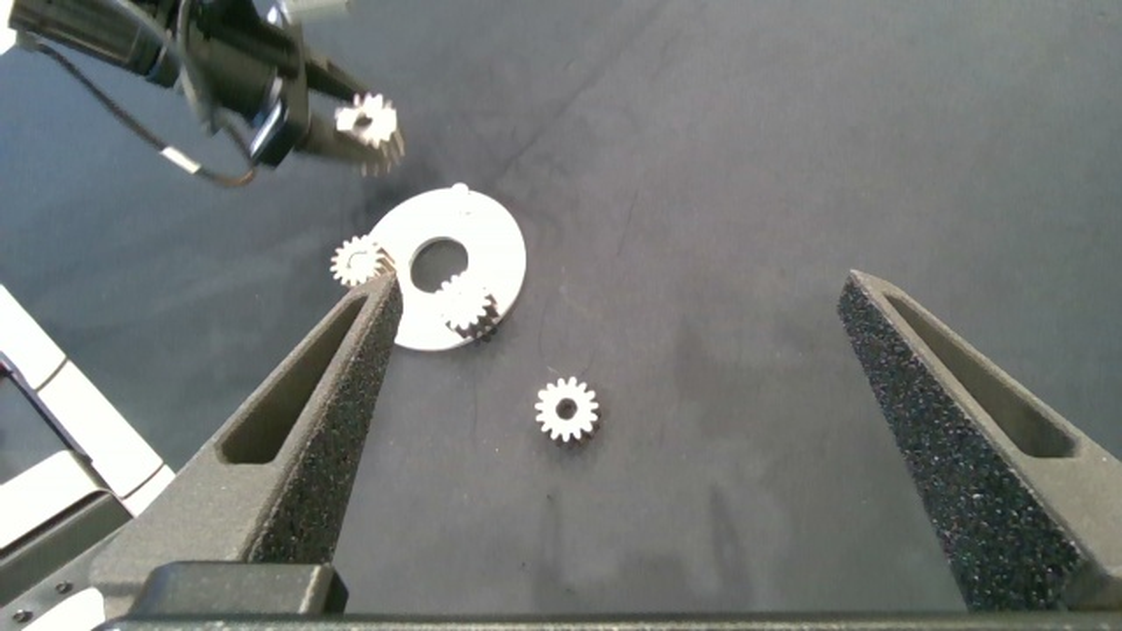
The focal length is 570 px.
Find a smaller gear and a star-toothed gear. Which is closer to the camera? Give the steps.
Smaller gear: pixel (567, 405), depth: about 38.6 cm
Star-toothed gear: pixel (369, 121), depth: about 43.3 cm
Comparison: 38.6 < 43.3
Answer: smaller gear
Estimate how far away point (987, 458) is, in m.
0.08
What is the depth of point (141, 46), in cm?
31.5
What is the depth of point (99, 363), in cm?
46.5
